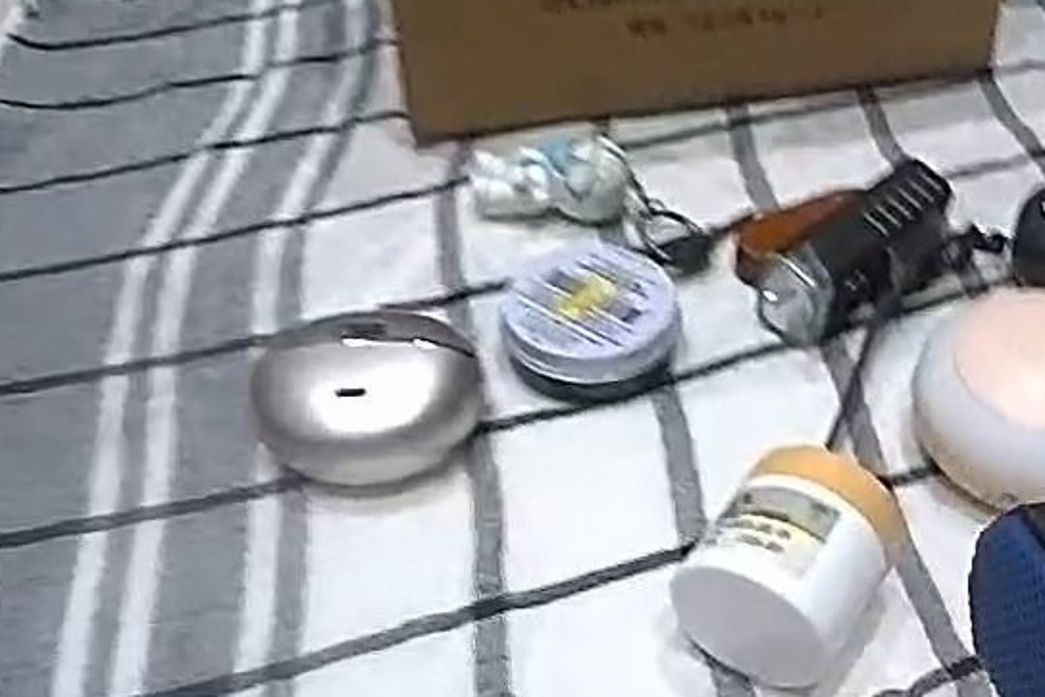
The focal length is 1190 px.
> Suppose two grippers wait at opposite side edges of the image. Which one, left or right, has the shorter reach to the black flashlight?
right
> Where would you grab the black flashlight, its left or right side, to pull it out toward the nearest side edge of the image?
right
